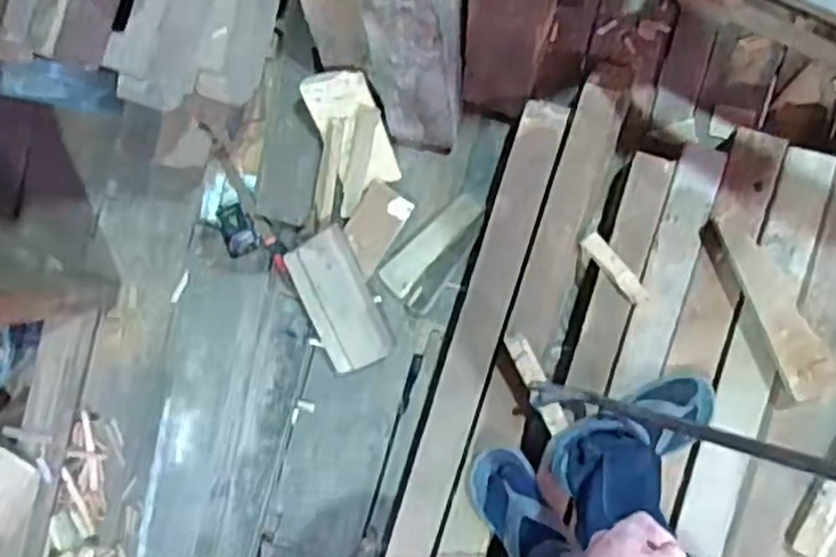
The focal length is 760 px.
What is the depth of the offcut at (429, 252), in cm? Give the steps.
Endpoints: (473, 196), (387, 291)
Physical span ≈ 22.9 cm
Span in pixels = sqrt((473 - 387)^2 + (291 - 196)^2) = 128 px
Distance from the camera = focal length * physical span / span in pixels = 760 * 22.9 / 128 = 136.0 cm
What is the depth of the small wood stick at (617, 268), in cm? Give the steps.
Endpoints: (584, 236), (643, 301)
Physical span ≈ 13.7 cm
Span in pixels = sqrt((643 - 584)^2 + (301 - 236)^2) = 88 px
Distance from the camera = focal length * physical span / span in pixels = 760 * 13.7 / 88 = 118.3 cm
